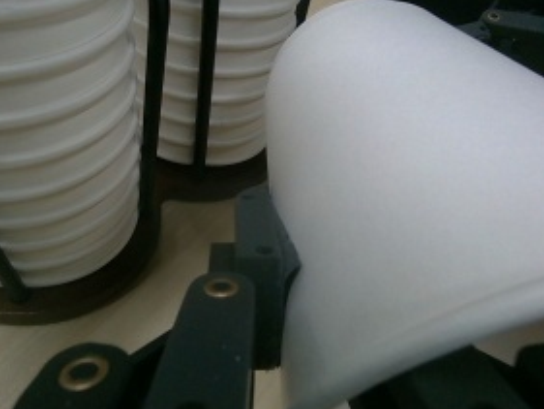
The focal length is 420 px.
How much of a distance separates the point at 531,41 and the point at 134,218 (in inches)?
7.52

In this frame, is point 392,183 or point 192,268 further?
point 192,268

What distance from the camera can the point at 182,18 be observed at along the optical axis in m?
0.166

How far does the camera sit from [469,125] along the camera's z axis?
73 millimetres

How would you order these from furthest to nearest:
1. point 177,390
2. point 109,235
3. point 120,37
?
point 109,235 > point 120,37 > point 177,390

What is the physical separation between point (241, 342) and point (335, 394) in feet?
0.057

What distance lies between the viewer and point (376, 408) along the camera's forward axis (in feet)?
0.214

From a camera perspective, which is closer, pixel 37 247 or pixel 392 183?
pixel 392 183

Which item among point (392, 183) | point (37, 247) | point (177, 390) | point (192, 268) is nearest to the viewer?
point (177, 390)

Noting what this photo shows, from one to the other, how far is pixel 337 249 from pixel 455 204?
21 millimetres

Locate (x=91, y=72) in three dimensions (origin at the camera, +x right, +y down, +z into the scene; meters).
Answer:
(-0.052, -0.038, 0.116)

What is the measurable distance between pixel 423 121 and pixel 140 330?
0.148 metres

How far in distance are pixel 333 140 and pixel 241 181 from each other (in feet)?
0.488

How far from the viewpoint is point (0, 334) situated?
164 millimetres

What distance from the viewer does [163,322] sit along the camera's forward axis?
182 mm

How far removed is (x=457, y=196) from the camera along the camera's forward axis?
0.216 feet

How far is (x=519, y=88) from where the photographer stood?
79 mm

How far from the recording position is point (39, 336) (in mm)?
167

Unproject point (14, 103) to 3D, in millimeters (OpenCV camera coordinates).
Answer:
(-67, -26, 103)

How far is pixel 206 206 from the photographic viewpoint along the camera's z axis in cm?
23.0

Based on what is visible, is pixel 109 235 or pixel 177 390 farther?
pixel 109 235

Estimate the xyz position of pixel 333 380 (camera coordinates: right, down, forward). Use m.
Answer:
(0.009, 0.027, 0.065)
